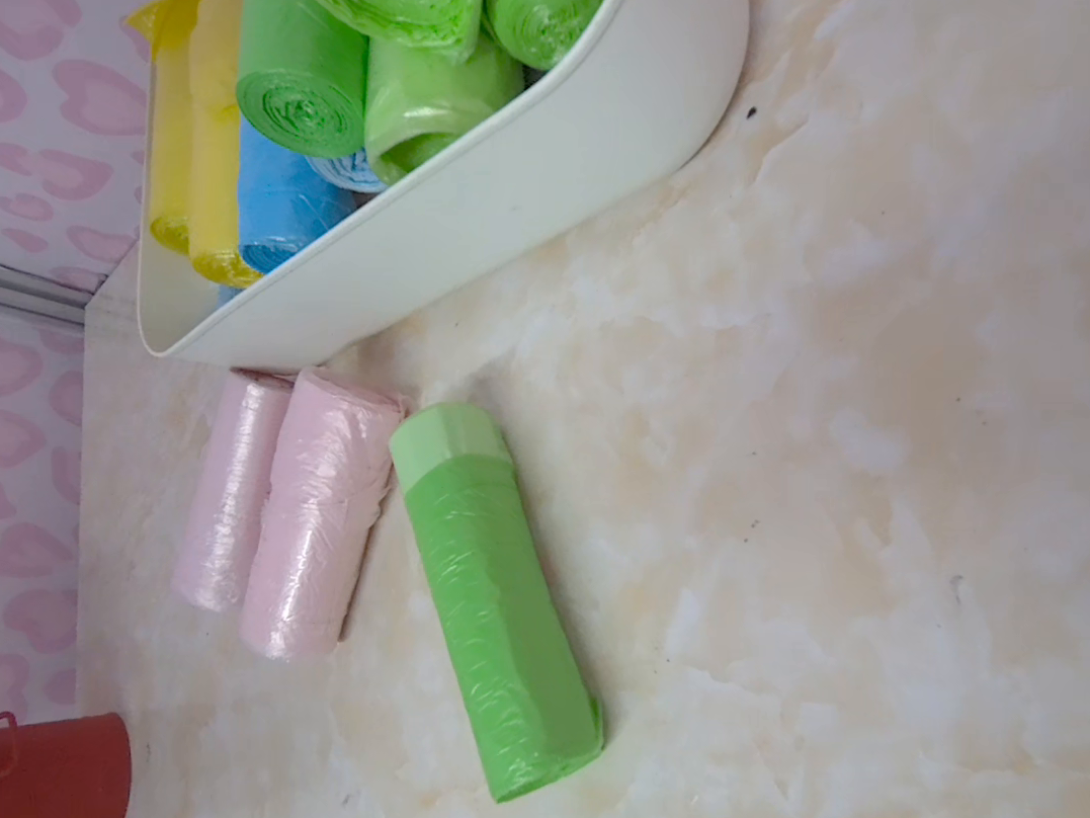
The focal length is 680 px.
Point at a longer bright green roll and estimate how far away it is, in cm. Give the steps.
Location: (494, 595)
Opposite edges: (441, 404), (554, 781)
Size in the image = sqrt((554 - 441)^2 + (781 - 404)^2) = 394 px
True size ≈ 14.7 cm
Depth = focal length * true size / size in the image = 680 * 14.7 / 394 = 25.4 cm
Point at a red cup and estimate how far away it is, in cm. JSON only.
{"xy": [18, 797], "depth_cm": 47.3}
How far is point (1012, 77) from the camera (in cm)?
20.0
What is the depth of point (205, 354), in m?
0.360
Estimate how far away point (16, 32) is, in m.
0.478
